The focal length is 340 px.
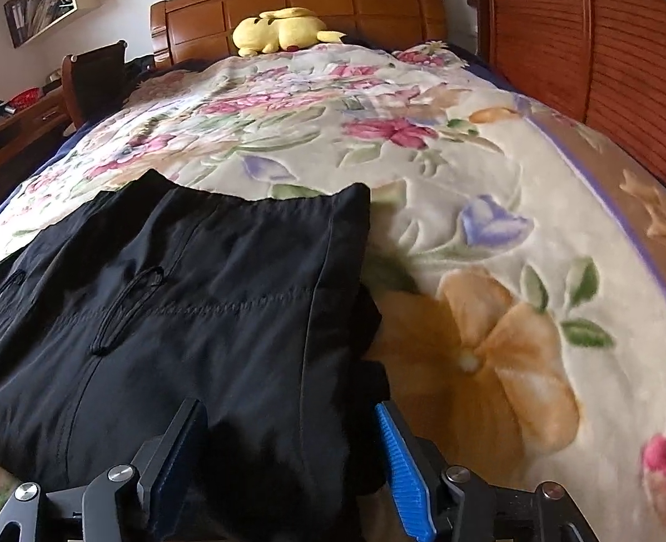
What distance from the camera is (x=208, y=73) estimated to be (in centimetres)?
112.4

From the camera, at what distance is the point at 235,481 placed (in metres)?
0.108

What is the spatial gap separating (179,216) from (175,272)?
0.269 ft

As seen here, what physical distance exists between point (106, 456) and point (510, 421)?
8.36 inches

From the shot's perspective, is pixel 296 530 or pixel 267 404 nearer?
pixel 296 530

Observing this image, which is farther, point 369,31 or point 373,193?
point 369,31

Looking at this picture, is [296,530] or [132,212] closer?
[296,530]

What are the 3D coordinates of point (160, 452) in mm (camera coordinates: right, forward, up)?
(-47, 76, -49)

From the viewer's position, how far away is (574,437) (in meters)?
0.146

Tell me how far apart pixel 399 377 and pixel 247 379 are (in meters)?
0.090

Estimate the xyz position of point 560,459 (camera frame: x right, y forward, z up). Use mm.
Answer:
(134, 140, -98)

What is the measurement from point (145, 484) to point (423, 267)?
0.760ft

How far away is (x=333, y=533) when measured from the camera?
9.7 cm

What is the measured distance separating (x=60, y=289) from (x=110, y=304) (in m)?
0.065

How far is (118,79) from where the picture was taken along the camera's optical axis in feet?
3.614

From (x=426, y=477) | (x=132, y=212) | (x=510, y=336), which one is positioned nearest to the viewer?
(x=426, y=477)

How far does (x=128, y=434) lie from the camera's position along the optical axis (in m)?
0.124

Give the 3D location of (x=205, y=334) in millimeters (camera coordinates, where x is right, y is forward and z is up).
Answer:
(-68, 173, -33)

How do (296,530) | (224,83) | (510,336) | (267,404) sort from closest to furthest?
(296,530)
(267,404)
(510,336)
(224,83)

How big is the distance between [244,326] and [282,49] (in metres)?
1.354

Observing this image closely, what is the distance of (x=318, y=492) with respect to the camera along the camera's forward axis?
0.105m

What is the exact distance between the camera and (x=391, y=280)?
0.812ft

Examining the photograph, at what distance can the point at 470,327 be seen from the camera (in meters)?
0.212
